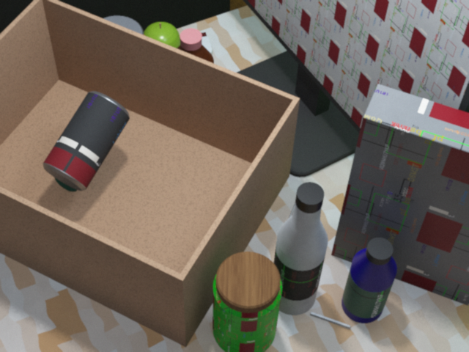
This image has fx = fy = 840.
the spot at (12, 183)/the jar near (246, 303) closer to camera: The jar near (246, 303)
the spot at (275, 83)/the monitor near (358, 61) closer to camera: The monitor near (358, 61)
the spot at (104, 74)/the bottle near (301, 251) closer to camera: The bottle near (301, 251)
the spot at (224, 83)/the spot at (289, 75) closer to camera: The spot at (224, 83)
